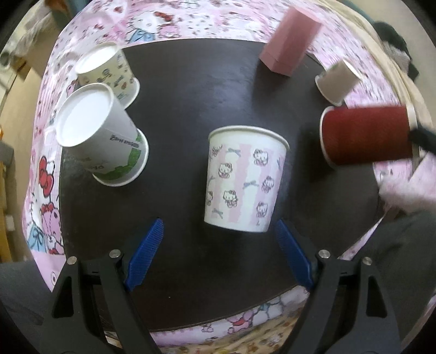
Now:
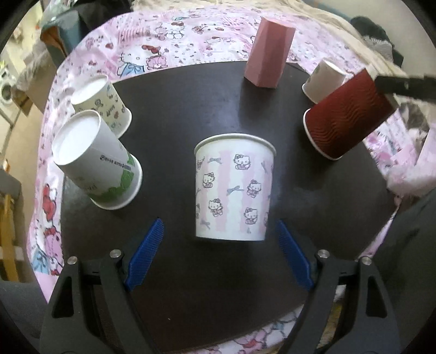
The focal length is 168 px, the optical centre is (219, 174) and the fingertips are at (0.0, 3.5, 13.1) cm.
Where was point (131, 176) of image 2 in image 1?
[138, 154]
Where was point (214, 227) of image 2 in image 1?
[227, 217]
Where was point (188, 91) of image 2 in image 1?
[201, 66]
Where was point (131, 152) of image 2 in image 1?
[139, 127]
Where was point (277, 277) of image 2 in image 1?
[270, 265]
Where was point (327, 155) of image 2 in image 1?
[332, 161]
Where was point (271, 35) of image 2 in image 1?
[297, 26]
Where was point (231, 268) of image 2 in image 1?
[230, 253]
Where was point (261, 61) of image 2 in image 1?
[280, 49]
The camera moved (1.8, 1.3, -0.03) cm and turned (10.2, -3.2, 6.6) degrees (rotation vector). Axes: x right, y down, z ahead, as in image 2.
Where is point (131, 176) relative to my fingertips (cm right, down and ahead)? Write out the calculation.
Match in image 1: (138, 154)
Lens distortion: too large to triangulate
Depth ≈ 14.4 cm
Right of the camera ≈ -8.3 cm
Down from the camera ≈ 0.2 cm
Offset = (right, down, depth) − fingertips = (-8.3, 0.2, 14.4) − (0.0, 3.5, 13.1) = (-8.3, -3.3, 1.3) cm
Between the fingers? no
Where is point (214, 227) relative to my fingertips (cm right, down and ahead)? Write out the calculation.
Match in image 1: (227, 217)
Lens distortion: small
Corrected for the turn = (227, 217) rotated by (-10.2, 3.2, -6.6) degrees = (244, 249)
Disparity in x = 244 − 214 = 30 px
Pixels from centre = 244 − 219 = 25 px
Depth = (focal length × move right − pixels from centre × move ahead) / disparity = (168 × 1.8 − 25 × (-0.03)) / 30 = (302.4 − (-0.75)) / 30 = 303.15 / 30 = 10.1 cm
Right of the camera = (x − centre x) × depth / focal length = (214 − 219) × 10.1 / 168 = -0.3 cm
Down from the camera = (y − centre y) × depth / focal length = (227 − 174) × 10.1 / 168 = 3.2 cm
Offset = (right, down, depth) − fingertips = (-0.3, 3.2, 10.1) − (0.0, 3.5, 13.1) = (-0.3, -0.3, -3.0) cm
Between the fingers? maybe
